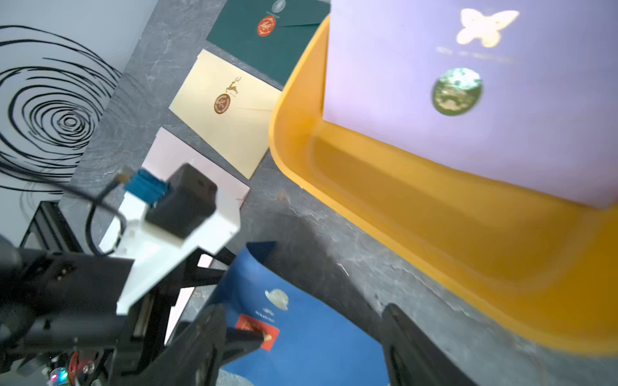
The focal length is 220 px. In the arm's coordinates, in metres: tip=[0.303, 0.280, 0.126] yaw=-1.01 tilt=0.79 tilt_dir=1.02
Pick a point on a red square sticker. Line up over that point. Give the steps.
Red square sticker: pixel (248, 323)
Going straight down, the gripper lands at: (356, 279)
Error right in the picture ≈ -0.086 m
Error up in the picture ≈ -0.033 m
Picture right, in the arm's axes = (cos(yaw), sin(yaw)) = (cos(-1.01), sin(-1.01)) = (0.532, -0.847)
Picture up, in the arm's axes = (-sin(yaw), cos(yaw)) = (0.847, 0.532)
Move = error right × picture right + error up × picture up = -0.086 × (0.532, -0.847) + (-0.033) × (0.847, 0.532) = (-0.074, 0.055) m
New position = tip + move = (0.303, 0.280) + (-0.074, 0.055) = (0.229, 0.335) m
Length of the move = √((-0.074)² + 0.055²) = 0.092 m
Lined up already (within 0.02 m)? 0.092 ≥ 0.02, so no
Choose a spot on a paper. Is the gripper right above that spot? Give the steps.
Paper: pixel (224, 102)
Going straight down, the gripper lands at: (356, 279)
Error right in the picture ≈ -0.180 m
Error up in the picture ≈ 0.217 m
Picture right, in the arm's axes = (cos(yaw), sin(yaw)) = (cos(-1.01), sin(-1.01)) = (0.532, -0.847)
Picture up, in the arm's axes = (-sin(yaw), cos(yaw)) = (0.847, 0.532)
Move = error right × picture right + error up × picture up = -0.180 × (0.532, -0.847) + 0.217 × (0.847, 0.532) = (0.088, 0.268) m
New position = tip + move = (0.303, 0.280) + (0.088, 0.268) = (0.391, 0.548) m
Length of the move = √(0.088² + 0.268²) = 0.282 m
Lined up (within 0.02 m)? 0.282 ≥ 0.02, so no
